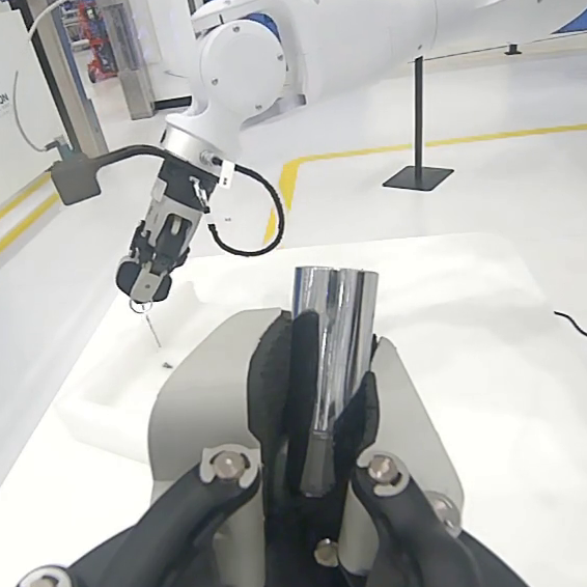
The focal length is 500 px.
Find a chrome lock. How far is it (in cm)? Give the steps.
Location: (329, 356)
Edge pixels: (326, 493), (336, 268)
Size in pixels = sqrt((336 - 326)**2 + (493 - 268)**2) = 225 px
Real size ~ 5.2 cm
Distance from the camera = focal length * real size / size in pixels = 500 * 5.2 / 225 = 11.6 cm
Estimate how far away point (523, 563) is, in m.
0.360
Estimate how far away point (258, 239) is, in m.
2.312
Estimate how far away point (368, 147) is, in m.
3.105
